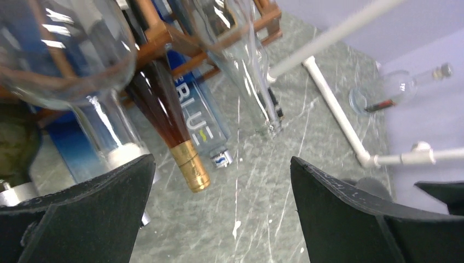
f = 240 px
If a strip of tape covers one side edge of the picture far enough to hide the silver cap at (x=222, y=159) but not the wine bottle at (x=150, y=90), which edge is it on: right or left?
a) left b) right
b
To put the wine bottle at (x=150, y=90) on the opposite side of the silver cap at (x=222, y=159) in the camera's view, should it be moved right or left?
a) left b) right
b
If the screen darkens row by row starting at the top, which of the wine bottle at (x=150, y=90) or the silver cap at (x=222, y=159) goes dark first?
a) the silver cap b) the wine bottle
b
